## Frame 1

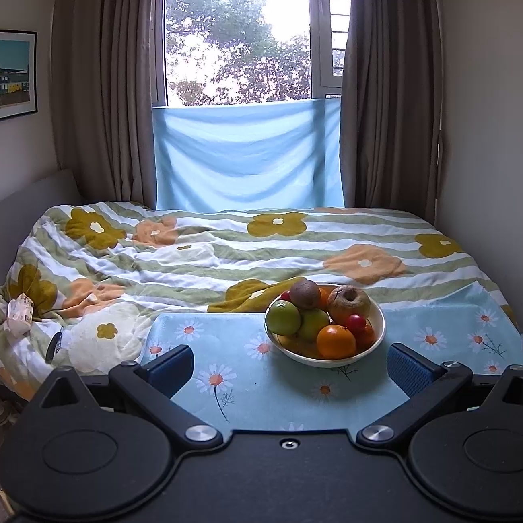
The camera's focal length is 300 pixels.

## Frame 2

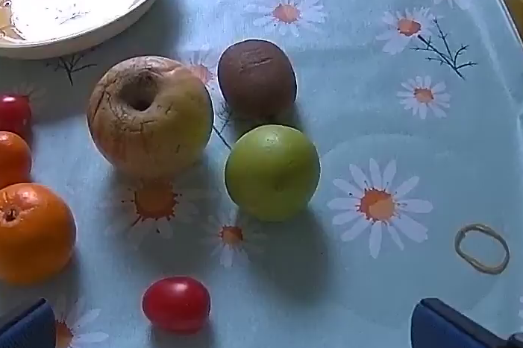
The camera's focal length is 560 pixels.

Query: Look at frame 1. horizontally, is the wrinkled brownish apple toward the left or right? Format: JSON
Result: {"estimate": "right"}
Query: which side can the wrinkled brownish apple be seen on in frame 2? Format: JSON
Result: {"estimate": "left"}
